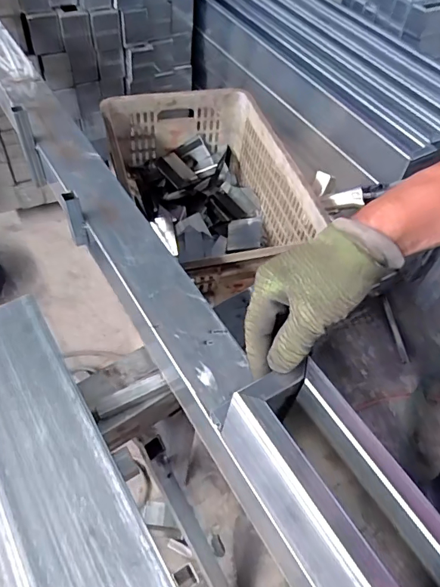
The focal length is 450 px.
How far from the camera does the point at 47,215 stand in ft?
5.224

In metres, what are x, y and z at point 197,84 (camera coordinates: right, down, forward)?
(-0.080, -0.727, 1.565)

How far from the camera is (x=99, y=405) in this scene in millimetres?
547

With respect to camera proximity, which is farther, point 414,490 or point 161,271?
point 161,271

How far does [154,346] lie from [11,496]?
24.2 cm

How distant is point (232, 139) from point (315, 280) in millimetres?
911

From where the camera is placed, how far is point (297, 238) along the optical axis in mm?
943

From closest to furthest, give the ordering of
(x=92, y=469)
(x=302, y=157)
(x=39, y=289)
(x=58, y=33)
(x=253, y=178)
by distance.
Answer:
(x=92, y=469)
(x=253, y=178)
(x=58, y=33)
(x=39, y=289)
(x=302, y=157)

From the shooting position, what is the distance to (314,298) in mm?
358

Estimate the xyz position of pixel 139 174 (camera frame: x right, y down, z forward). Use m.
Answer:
(-0.197, -0.292, 1.105)

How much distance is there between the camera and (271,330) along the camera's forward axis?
0.397 meters

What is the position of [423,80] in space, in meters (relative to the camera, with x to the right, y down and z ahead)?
(0.506, -0.529, 1.117)

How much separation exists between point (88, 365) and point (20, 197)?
67.3 centimetres

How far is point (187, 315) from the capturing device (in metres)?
0.542

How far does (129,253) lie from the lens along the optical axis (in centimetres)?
59.5

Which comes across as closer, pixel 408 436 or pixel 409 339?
pixel 408 436

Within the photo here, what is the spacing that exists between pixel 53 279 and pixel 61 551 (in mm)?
1138

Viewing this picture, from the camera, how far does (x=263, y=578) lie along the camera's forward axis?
1.029m

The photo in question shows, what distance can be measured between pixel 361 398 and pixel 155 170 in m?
0.862

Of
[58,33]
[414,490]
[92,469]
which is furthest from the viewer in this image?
[58,33]

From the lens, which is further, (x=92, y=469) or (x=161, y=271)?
(x=161, y=271)

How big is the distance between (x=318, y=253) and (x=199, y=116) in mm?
838

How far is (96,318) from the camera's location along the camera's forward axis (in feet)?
4.501
